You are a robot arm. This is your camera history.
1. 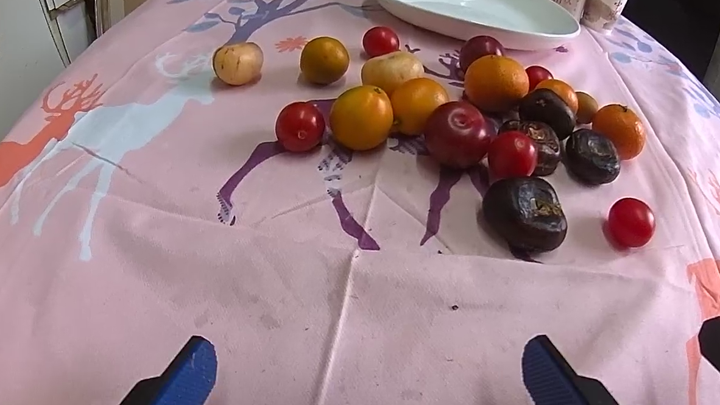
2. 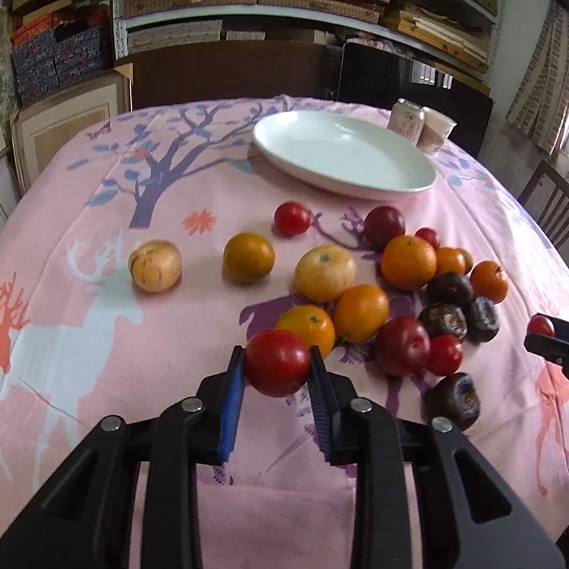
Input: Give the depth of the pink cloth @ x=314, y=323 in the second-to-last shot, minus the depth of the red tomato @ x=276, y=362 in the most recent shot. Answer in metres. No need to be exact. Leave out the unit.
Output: 0.05
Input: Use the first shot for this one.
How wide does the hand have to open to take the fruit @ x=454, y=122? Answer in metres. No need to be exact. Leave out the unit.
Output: 0.04
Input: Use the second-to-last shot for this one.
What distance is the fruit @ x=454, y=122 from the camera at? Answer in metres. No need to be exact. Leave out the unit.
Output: 0.19
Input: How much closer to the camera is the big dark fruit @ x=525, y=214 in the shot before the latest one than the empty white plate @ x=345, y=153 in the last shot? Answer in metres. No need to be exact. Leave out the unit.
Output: 0.17
